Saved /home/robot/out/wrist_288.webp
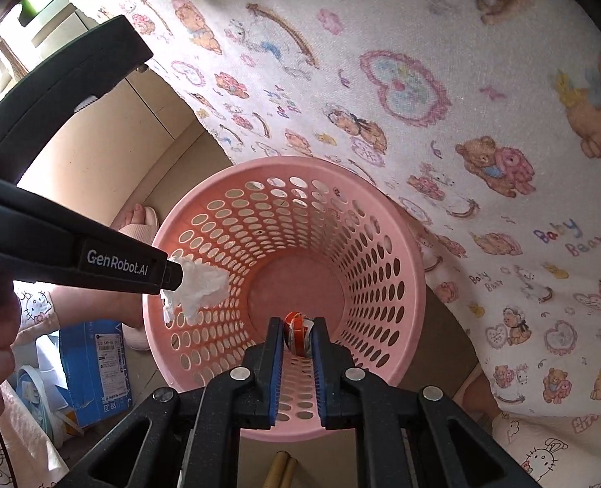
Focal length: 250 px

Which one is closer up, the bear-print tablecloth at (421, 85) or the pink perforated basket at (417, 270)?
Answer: The bear-print tablecloth sits closer.
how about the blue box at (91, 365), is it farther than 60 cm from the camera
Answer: no
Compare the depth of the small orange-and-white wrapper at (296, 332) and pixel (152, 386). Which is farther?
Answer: Farther: pixel (152, 386)
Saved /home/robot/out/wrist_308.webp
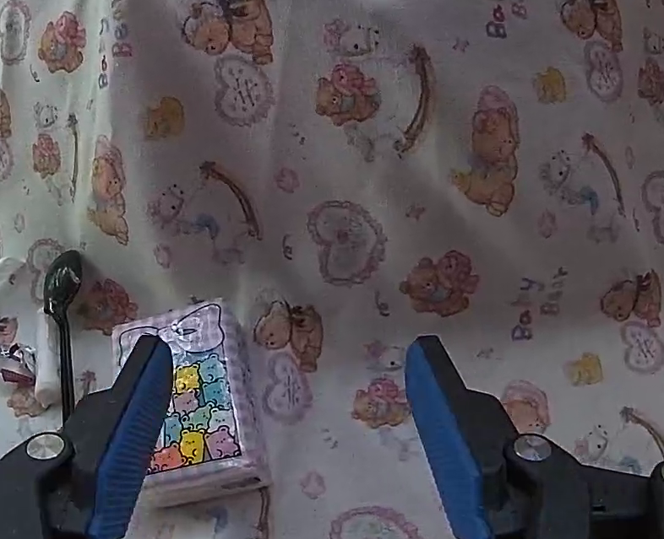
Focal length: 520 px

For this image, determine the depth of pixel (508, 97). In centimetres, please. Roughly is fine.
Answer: Maybe 19 cm.
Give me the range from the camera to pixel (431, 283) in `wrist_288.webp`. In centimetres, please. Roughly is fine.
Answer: It's about 24 cm away.
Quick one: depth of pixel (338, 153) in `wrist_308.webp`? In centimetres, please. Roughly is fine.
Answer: It's roughly 20 cm from the lens.
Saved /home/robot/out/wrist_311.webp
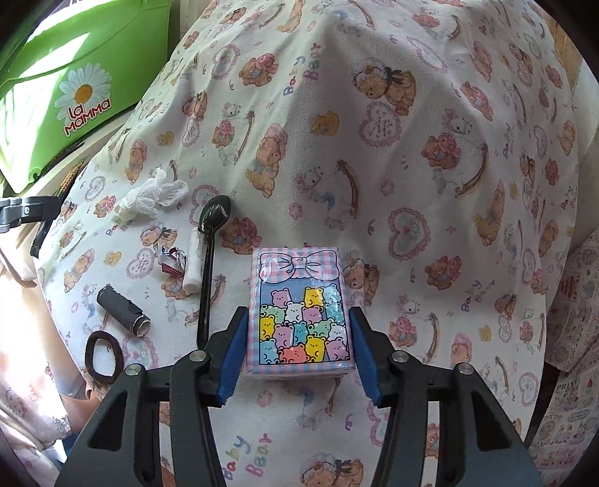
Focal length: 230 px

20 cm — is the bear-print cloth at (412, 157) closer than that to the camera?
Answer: yes
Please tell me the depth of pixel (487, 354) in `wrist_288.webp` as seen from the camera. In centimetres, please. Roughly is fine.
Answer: Its depth is about 18 cm.
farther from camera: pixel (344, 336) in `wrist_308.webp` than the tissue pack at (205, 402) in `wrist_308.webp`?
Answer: yes
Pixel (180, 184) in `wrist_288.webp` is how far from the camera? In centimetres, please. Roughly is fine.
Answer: The camera is 47 cm from pixel (180, 184) in `wrist_288.webp`.
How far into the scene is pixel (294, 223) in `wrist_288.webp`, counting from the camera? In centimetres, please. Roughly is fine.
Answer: 32 cm, roughly.
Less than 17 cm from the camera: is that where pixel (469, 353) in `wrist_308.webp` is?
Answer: no
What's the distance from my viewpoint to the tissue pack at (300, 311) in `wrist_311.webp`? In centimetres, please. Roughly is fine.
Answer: Around 11 cm.
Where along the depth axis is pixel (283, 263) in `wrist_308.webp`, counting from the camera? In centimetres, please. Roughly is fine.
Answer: I'd say 22 cm.
